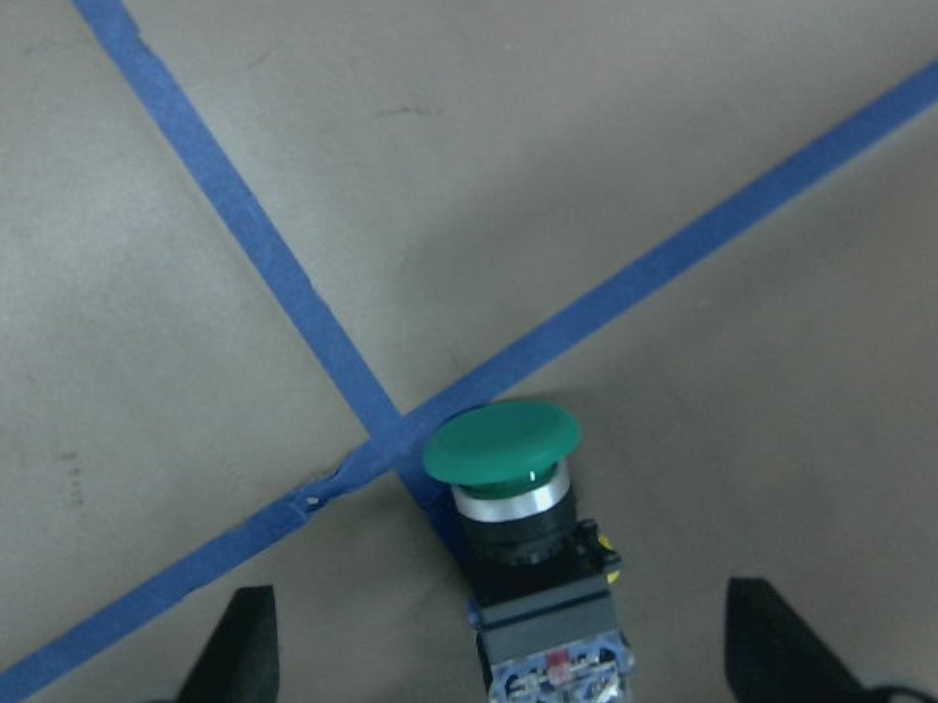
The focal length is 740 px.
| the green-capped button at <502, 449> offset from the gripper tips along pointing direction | 16 millimetres |
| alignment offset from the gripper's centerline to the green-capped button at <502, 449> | 3 millimetres right and 29 millimetres up |
